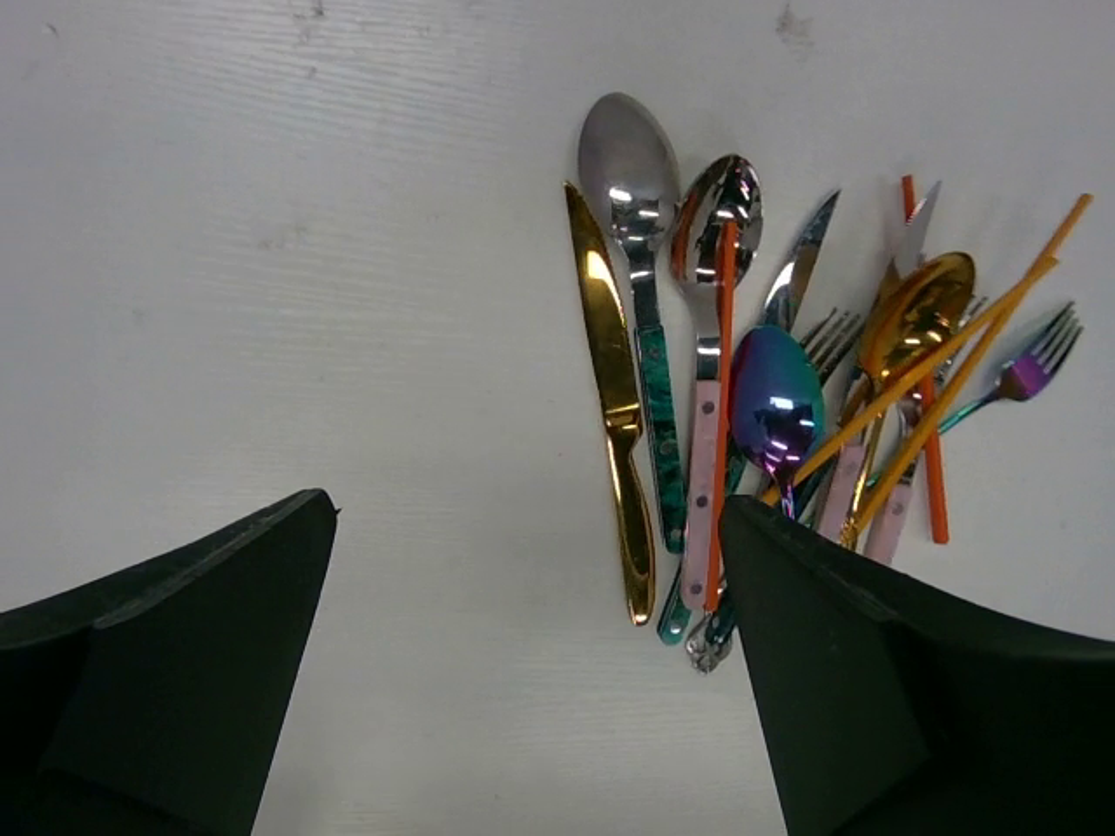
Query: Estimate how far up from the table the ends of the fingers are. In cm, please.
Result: Roughly 16.2 centimetres
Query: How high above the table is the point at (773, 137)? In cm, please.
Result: Roughly 0.0 centimetres
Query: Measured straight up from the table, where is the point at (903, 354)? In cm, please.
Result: Roughly 3.8 centimetres
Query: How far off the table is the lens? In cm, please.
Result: Roughly 30.0 centimetres
